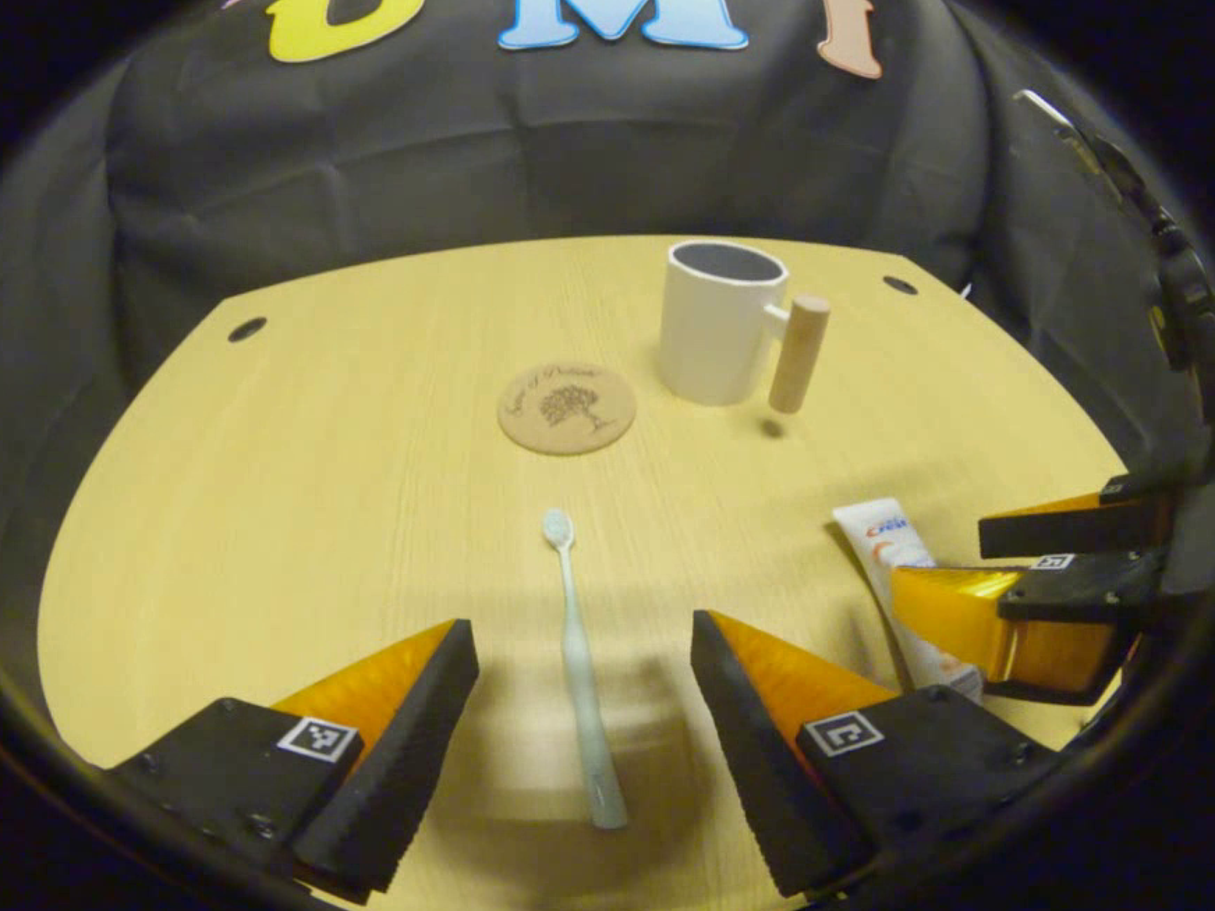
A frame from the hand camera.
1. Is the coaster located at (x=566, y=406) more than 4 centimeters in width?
Yes.
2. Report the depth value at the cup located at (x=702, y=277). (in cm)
25.1
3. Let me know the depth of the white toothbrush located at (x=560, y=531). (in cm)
23.5
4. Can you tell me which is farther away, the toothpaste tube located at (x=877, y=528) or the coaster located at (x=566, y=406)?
coaster
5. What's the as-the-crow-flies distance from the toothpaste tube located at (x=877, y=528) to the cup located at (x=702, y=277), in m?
0.197
